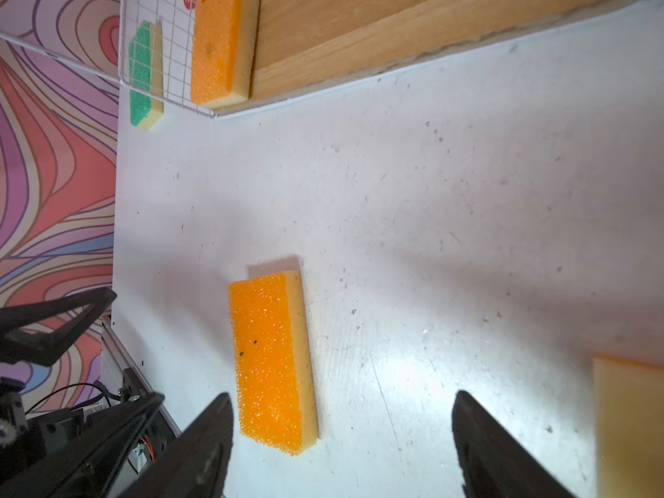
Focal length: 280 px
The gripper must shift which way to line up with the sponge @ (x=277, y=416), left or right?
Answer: Left for the sponge @ (x=277, y=416).
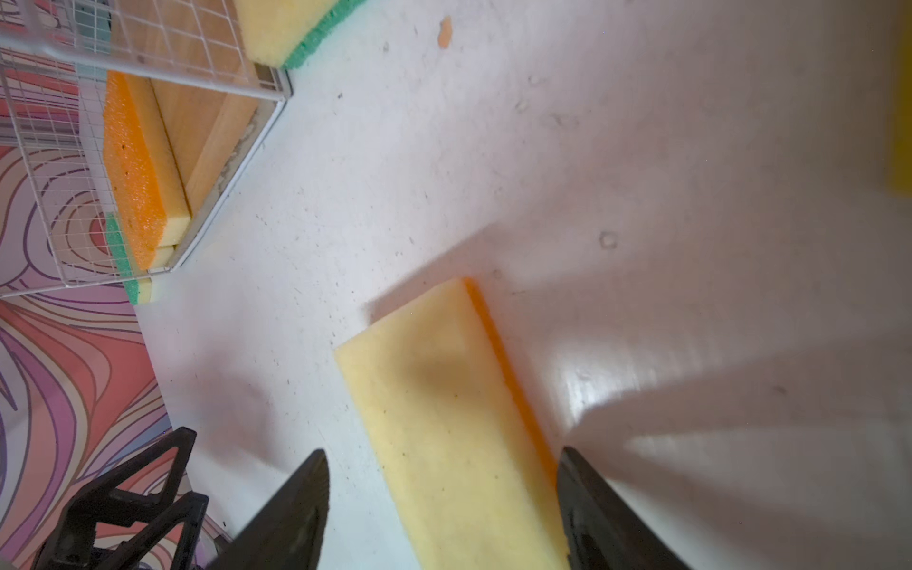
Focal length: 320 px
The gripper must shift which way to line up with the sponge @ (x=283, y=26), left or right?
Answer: Left for the sponge @ (x=283, y=26).
